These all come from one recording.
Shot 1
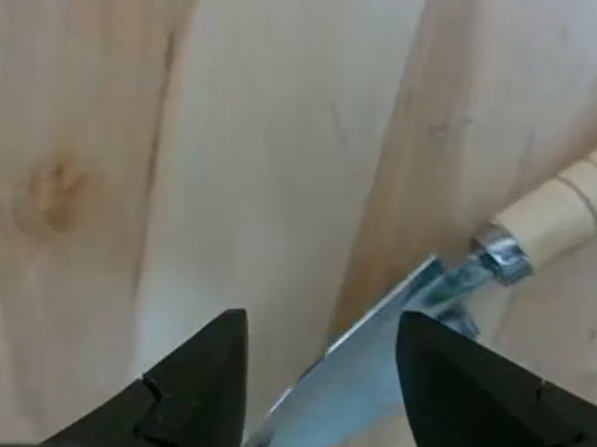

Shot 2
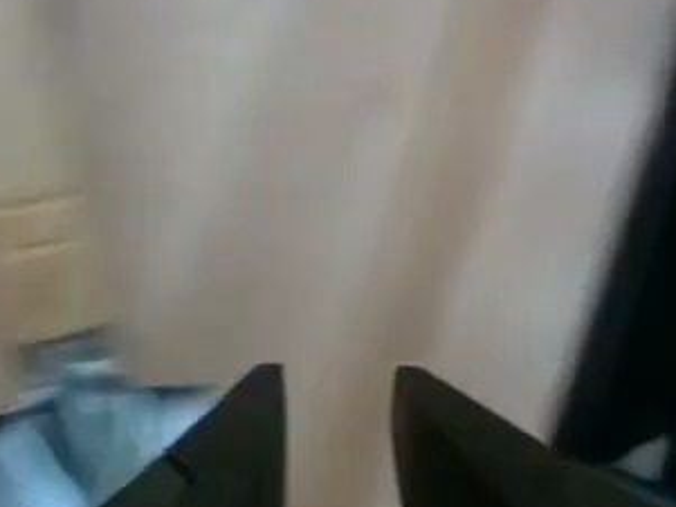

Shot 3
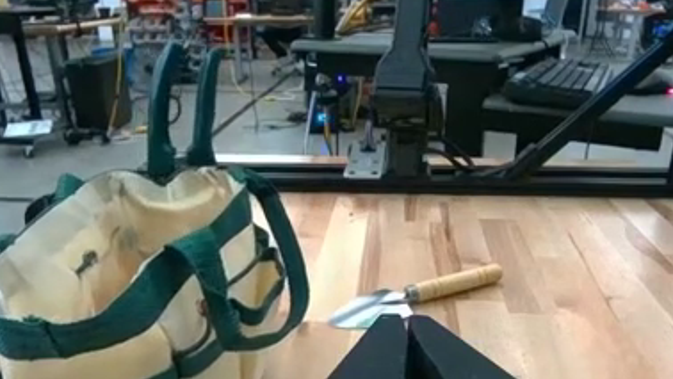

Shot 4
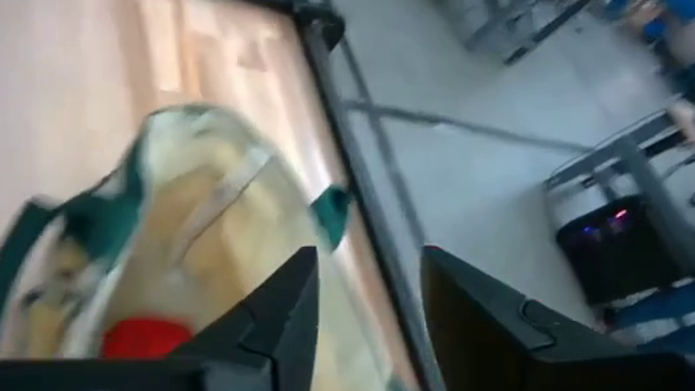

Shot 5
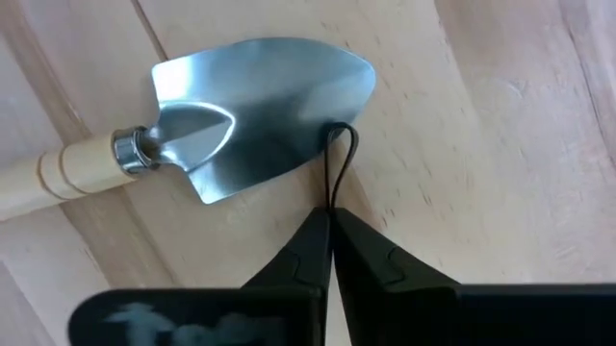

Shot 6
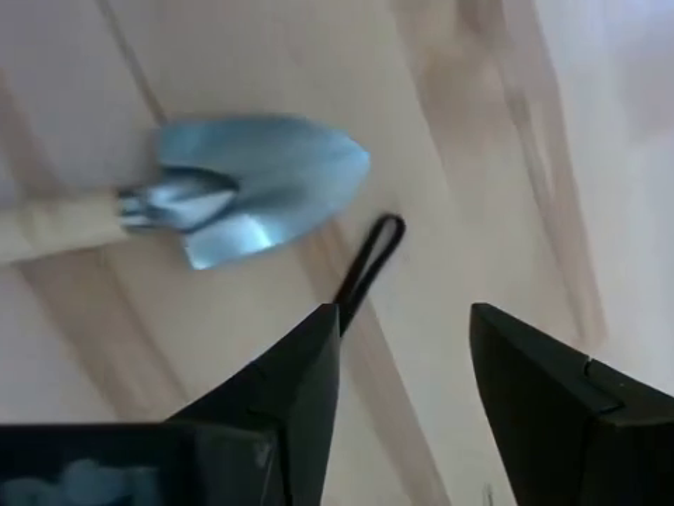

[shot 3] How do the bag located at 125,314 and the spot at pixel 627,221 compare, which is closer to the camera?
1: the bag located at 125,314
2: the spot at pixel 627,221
1
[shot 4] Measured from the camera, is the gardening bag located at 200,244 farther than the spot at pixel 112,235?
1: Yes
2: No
1
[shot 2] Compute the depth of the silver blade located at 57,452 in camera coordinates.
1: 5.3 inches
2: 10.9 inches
1
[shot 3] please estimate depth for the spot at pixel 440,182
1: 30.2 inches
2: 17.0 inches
1
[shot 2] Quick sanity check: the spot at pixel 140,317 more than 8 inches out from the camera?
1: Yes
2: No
2
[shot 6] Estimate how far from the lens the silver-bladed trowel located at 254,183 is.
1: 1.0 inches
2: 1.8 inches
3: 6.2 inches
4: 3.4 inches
3
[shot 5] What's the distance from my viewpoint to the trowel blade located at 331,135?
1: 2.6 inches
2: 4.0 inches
2
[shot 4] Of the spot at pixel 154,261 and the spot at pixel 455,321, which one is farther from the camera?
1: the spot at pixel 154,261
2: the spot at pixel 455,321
1
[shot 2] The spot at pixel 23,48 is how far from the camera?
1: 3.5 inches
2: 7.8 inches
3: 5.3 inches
3
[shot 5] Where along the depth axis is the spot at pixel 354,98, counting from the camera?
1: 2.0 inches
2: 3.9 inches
2
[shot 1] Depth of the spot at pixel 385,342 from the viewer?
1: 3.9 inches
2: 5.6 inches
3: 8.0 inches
2
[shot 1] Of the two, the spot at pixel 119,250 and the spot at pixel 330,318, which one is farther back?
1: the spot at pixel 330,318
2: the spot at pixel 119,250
1
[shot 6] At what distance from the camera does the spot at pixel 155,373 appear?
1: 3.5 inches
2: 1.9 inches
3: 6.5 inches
3
